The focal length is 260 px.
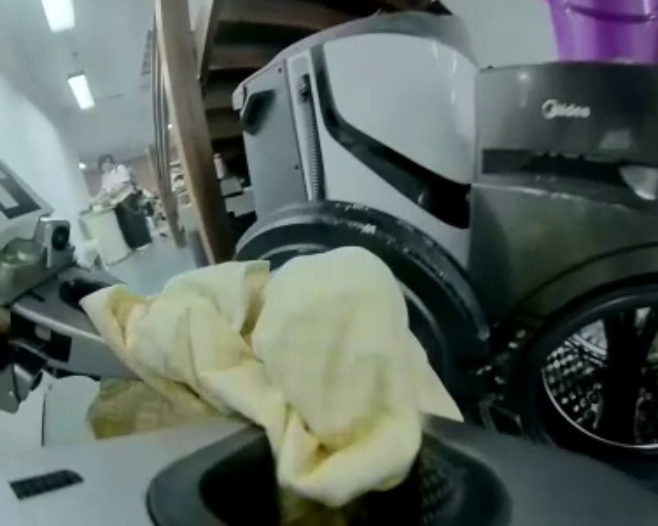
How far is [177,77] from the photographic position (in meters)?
1.049

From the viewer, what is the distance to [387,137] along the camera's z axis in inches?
19.67

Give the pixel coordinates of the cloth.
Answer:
(289, 350)

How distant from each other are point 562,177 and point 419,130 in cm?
32.4

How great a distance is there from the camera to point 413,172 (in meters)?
0.505

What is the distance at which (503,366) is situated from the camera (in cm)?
32.3

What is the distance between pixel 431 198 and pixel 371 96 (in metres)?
0.238

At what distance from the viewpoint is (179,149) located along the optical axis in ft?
3.899

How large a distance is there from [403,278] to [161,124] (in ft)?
7.795

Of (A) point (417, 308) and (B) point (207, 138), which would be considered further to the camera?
(B) point (207, 138)

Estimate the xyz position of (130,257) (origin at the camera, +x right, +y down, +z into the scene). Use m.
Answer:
(-2.823, -0.104, 3.259)

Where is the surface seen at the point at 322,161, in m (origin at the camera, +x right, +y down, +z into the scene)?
(-0.015, -0.236, 0.592)

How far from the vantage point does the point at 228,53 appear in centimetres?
111.7

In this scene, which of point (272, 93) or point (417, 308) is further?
point (272, 93)

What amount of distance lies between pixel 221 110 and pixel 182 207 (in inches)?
24.98

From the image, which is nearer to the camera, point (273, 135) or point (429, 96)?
point (429, 96)

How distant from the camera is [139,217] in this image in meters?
3.492

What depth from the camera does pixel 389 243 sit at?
297 millimetres
